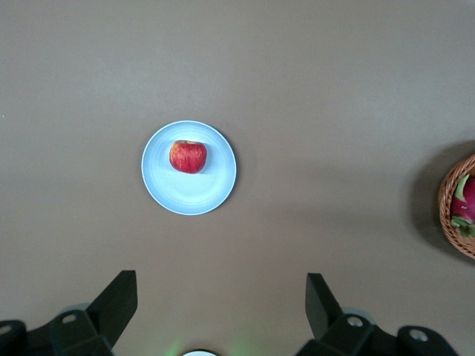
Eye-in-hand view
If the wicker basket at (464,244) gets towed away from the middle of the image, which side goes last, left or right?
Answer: left
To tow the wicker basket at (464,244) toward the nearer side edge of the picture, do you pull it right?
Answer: yes
